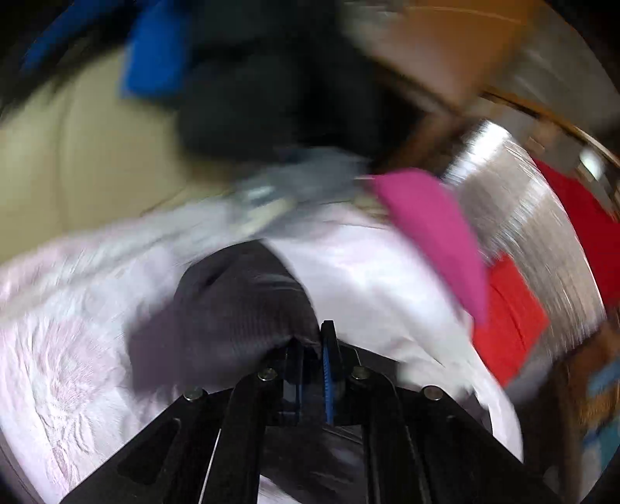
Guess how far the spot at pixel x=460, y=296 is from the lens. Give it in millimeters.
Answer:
~446 millimeters
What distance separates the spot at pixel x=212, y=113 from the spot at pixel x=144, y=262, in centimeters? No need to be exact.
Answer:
~19 centimeters
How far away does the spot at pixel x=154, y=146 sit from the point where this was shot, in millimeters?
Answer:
~230 millimeters
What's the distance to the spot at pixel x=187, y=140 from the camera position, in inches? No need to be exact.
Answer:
~8 inches
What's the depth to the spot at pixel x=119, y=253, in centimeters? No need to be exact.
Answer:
~23 centimeters
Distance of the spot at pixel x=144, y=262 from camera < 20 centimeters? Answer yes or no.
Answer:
No
